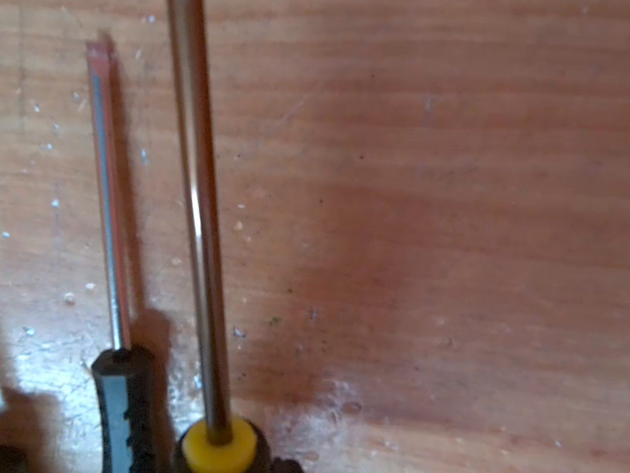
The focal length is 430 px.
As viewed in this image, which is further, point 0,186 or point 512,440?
point 512,440

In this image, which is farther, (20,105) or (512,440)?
(512,440)

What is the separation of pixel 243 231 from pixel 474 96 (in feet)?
0.198

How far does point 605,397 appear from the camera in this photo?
12.5 centimetres

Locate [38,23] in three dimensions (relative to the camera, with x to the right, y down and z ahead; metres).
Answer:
(-0.065, -0.047, 0.091)

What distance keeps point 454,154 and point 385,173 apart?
0.053 feet

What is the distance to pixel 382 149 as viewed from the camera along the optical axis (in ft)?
0.349

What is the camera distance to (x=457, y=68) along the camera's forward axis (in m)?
0.106

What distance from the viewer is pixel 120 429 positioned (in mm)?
96

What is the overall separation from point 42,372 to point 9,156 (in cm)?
5.5

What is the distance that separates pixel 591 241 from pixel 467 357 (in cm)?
3.8

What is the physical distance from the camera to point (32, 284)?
10.0 cm

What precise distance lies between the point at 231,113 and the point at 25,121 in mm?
51

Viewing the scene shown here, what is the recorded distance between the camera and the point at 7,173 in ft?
0.311

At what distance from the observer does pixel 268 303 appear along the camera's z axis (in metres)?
0.109

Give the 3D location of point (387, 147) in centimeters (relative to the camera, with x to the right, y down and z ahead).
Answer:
(1.6, -1.9, 10.7)

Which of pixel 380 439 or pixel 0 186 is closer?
pixel 0 186

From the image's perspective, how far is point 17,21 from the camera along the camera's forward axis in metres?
0.090

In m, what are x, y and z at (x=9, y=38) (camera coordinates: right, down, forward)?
(-0.072, -0.044, 0.090)

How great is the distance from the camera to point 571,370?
0.403ft

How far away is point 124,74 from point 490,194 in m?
0.091
